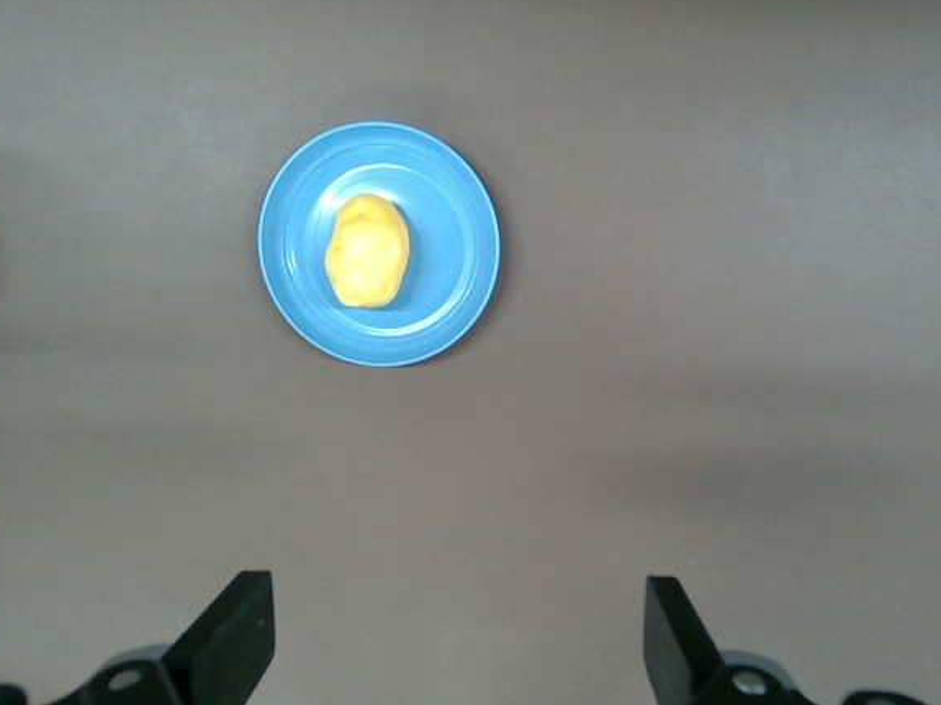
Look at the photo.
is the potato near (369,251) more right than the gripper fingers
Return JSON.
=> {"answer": false}
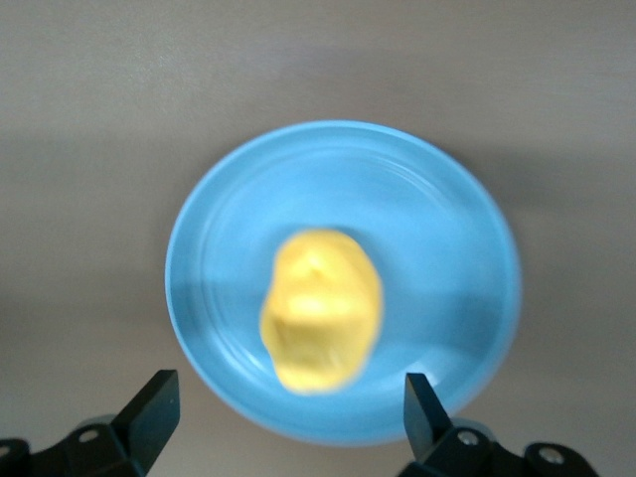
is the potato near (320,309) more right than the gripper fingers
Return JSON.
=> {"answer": true}
